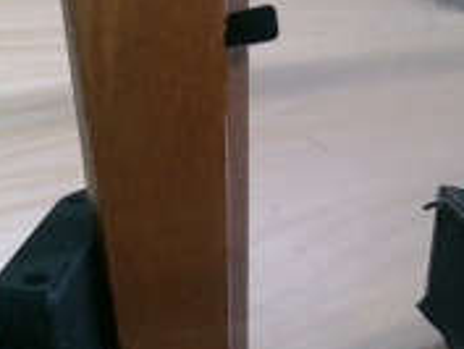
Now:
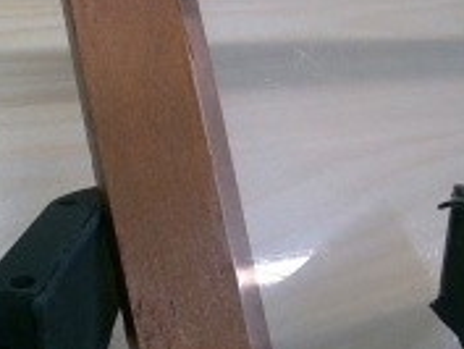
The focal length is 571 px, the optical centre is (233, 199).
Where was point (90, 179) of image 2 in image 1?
hidden
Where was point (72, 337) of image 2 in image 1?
on the gripper
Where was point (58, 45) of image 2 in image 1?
[48, 161]
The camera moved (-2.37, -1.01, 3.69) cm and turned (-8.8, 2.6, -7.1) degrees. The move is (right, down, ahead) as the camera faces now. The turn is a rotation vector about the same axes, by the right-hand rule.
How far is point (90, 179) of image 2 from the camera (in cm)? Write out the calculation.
Same point in image 1: hidden, so can't triangulate
Depth by eye ≈ 16.0 cm
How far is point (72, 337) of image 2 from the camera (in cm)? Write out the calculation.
Same point in image 1: it moves with the camera, so can't triangulate
Depth by eye ≈ 7.1 cm
